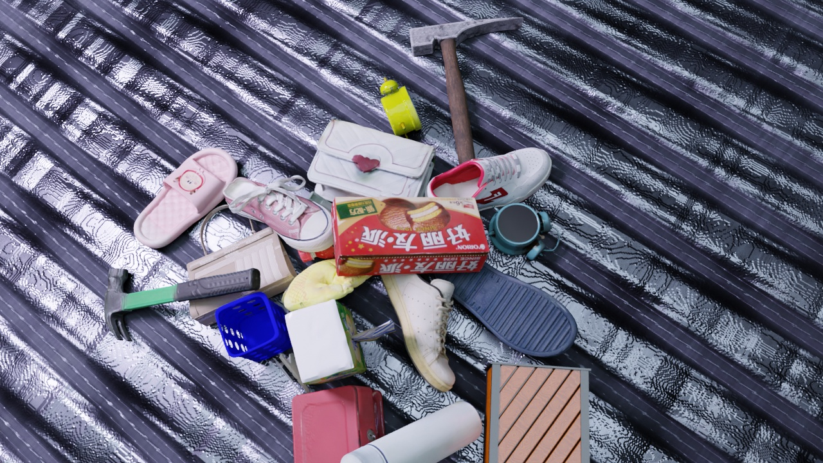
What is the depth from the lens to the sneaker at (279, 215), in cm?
99.3
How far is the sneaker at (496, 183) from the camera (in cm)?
101.1
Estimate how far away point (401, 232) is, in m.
0.90
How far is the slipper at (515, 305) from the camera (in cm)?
96.5
